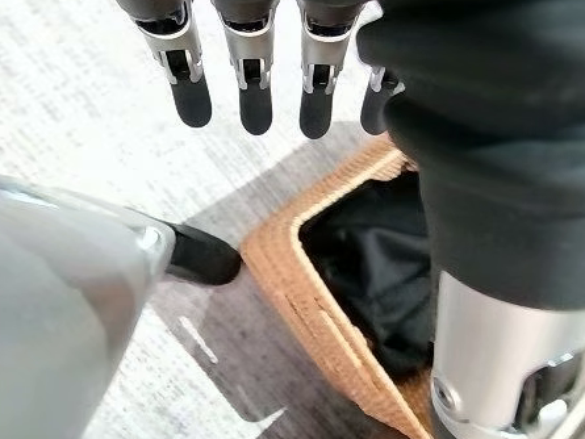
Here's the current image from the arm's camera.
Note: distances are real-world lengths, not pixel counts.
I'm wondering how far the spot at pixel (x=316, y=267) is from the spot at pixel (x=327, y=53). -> 29.1 centimetres
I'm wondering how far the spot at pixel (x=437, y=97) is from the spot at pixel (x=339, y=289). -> 36.6 centimetres
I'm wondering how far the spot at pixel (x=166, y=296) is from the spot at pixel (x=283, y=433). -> 25.4 centimetres
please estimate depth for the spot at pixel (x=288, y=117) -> 60.6 centimetres
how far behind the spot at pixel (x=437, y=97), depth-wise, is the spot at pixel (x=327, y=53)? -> 9.3 centimetres
